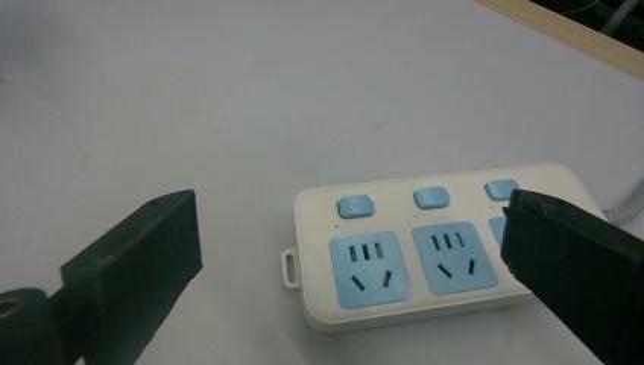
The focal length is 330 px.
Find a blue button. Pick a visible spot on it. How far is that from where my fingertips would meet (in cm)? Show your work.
Where the fingertips would meet: at (347, 201), depth ~ 11.2 cm
Blue button: at (354, 206), depth ~ 17.2 cm
Forward = object depth - fingertip depth = 17.2 - 11.2 = 6.0 cm
Right of the fingertips ~ 0.8 cm
Down from the fingertips ~ 0.6 cm
Straight-line distance = sqrt(forward**2 + right**2 + down**2) = sqrt(6.0**2 + 0.8**2 + 0.6**2) = 6.1 cm
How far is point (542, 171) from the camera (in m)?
0.192
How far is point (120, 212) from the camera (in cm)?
20.0
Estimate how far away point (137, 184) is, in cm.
21.1
